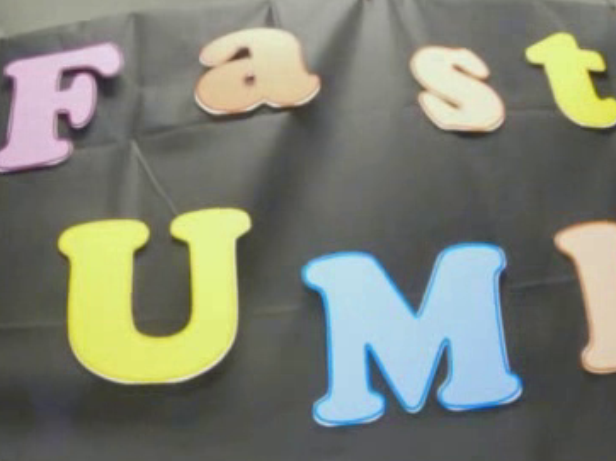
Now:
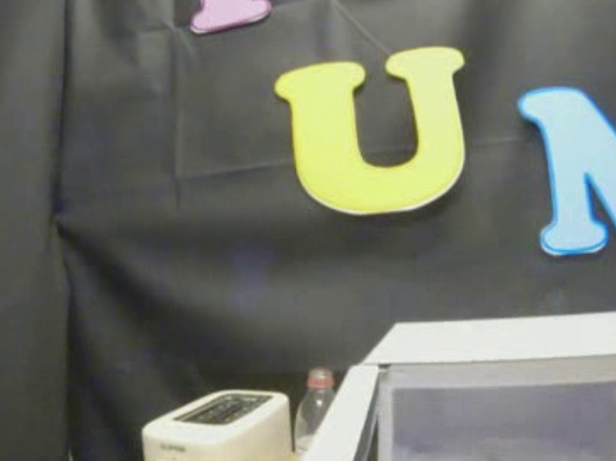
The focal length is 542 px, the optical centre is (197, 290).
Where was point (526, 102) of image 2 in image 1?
[311, 270]
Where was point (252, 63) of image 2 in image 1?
[43, 211]
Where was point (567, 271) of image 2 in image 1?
[343, 438]
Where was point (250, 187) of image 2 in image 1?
[24, 345]
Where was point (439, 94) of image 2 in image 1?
[220, 260]
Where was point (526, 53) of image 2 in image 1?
[322, 213]
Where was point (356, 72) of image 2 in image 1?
[140, 232]
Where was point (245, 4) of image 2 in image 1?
[48, 144]
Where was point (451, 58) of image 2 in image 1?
[239, 221]
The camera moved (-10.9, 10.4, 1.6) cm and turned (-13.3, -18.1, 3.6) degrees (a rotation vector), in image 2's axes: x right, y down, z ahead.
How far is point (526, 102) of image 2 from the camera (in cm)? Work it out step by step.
In image 1: (311, 270)
Lens distortion: too large to triangulate
Estimated depth ≈ 77.2 cm
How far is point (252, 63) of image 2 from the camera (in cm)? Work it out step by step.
In image 1: (43, 211)
Lens distortion: too large to triangulate
Estimated depth ≈ 99.6 cm
